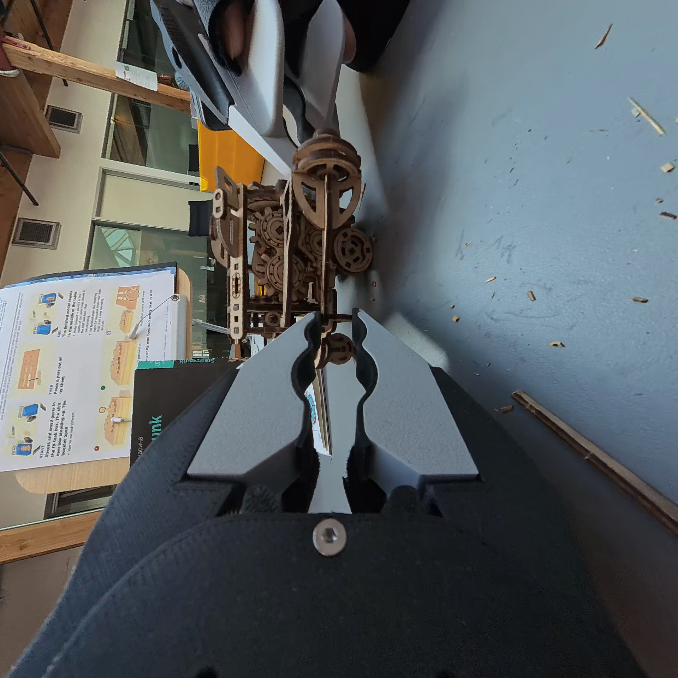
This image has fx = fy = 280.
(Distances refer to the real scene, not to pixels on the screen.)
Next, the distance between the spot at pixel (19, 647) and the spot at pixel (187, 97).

635.8cm

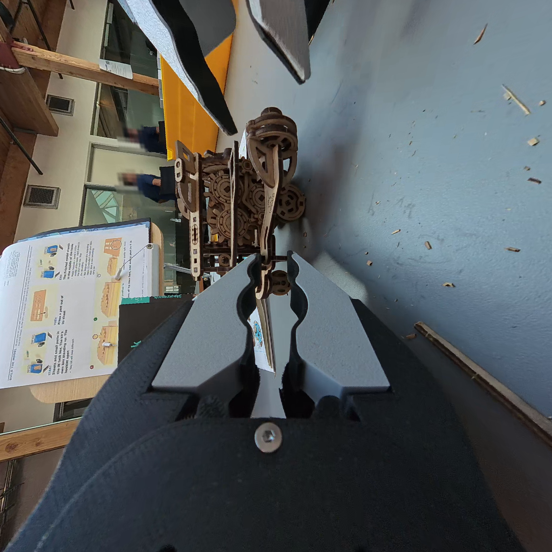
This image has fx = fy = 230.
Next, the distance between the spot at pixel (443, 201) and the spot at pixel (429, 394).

6.4cm

